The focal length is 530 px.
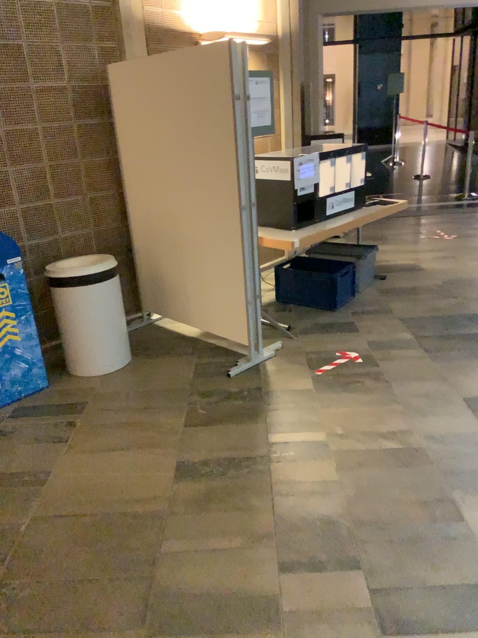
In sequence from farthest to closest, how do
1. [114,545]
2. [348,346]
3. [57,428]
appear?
[348,346], [57,428], [114,545]

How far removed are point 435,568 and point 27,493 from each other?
177cm

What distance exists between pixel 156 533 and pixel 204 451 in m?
0.57

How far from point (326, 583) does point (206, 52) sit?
2.69 metres

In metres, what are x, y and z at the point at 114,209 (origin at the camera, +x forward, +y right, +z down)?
(4.09, -0.96, -0.79)

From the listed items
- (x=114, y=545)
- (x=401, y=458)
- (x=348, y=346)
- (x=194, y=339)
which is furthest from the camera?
(x=194, y=339)

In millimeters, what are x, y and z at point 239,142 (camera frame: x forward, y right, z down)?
(3059, 6, -985)

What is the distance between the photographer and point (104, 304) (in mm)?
3420

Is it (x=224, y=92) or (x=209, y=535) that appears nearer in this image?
(x=209, y=535)

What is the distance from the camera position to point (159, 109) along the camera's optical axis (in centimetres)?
340

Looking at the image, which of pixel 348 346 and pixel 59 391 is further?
pixel 348 346

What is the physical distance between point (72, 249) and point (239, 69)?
180 cm

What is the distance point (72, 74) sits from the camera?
3.64 metres

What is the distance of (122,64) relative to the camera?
3555 millimetres

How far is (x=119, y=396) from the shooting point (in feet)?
10.6

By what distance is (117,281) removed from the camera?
3.53 meters

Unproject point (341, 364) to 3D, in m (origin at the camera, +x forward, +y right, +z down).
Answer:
(3.42, 0.67, 0.34)

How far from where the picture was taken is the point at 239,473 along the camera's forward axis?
246cm

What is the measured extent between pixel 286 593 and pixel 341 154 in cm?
337

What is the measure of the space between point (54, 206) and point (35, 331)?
3.14 ft

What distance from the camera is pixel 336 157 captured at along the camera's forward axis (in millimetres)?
4211

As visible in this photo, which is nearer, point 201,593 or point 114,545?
point 201,593

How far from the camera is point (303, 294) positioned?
4.47 m
